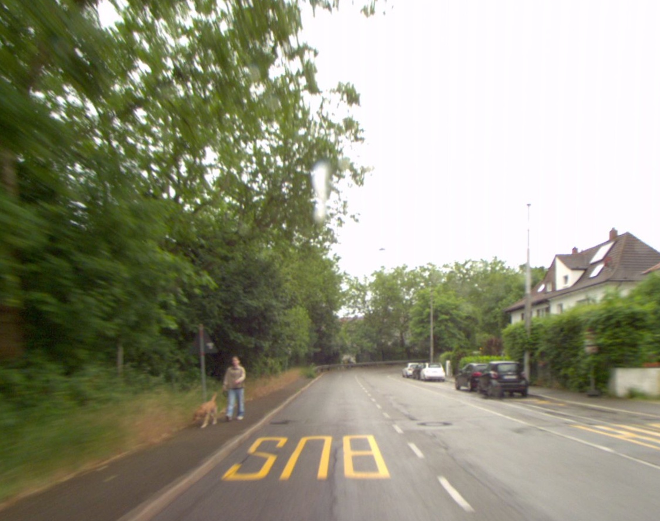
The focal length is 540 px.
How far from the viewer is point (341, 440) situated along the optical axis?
10.8 m

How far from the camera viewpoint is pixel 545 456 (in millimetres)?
8536

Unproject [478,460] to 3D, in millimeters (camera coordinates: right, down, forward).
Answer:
(2489, 3324, 8371)

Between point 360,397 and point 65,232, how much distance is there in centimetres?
1561

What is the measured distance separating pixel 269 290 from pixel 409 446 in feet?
46.7

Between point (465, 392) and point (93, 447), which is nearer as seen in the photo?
point (93, 447)

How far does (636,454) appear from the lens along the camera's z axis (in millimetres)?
8466

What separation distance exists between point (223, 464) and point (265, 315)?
42.6 feet

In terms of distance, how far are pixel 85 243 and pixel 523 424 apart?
10792mm

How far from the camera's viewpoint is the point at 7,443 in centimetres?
771

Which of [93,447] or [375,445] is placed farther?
[375,445]

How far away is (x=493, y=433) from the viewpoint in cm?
1124

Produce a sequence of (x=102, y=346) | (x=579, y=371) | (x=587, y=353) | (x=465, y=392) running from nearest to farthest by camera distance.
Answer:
1. (x=102, y=346)
2. (x=587, y=353)
3. (x=579, y=371)
4. (x=465, y=392)

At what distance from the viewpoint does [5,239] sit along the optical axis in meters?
5.99

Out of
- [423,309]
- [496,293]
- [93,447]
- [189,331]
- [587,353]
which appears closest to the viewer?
[93,447]

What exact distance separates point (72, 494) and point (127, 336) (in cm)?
572

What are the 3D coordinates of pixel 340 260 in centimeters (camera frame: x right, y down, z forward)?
(140, 31, 6443)

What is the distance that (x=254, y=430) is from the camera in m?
11.8

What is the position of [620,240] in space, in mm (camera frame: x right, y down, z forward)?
(24246, -1430, 44737)

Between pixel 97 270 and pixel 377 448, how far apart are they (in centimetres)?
603

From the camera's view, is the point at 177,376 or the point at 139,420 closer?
the point at 139,420

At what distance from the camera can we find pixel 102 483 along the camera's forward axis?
22.3ft

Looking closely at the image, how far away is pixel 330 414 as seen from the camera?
624 inches
